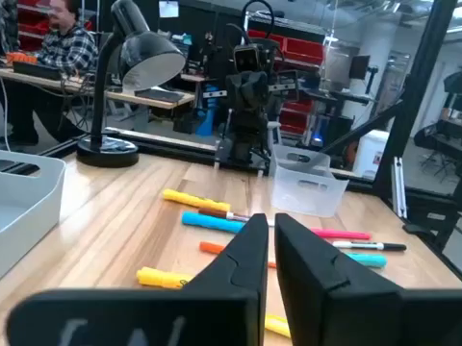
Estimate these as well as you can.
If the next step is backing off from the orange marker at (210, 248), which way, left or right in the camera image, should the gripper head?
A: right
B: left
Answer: A
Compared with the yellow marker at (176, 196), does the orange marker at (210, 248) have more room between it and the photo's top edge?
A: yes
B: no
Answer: A
